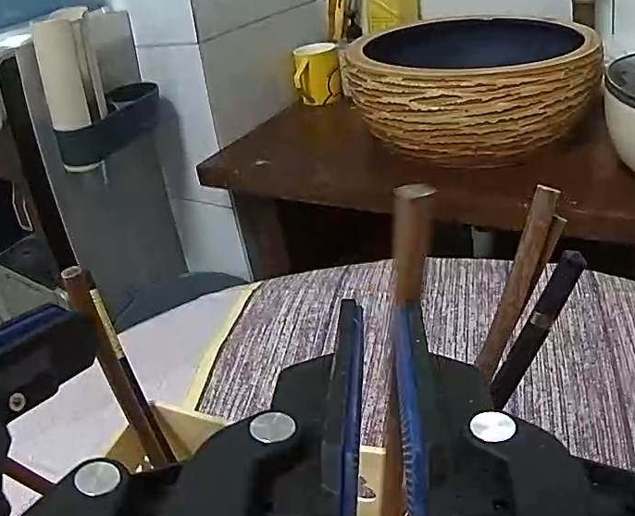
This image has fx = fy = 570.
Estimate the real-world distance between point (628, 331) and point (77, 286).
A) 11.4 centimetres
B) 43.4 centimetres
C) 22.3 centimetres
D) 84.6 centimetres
B
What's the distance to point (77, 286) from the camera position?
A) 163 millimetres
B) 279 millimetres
A
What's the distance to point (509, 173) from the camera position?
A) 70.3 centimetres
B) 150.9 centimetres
A
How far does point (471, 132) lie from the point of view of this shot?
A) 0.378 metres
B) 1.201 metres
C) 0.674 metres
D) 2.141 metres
C
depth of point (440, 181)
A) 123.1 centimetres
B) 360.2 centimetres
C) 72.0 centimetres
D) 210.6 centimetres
C
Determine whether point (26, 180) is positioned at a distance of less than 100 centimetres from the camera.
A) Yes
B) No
A
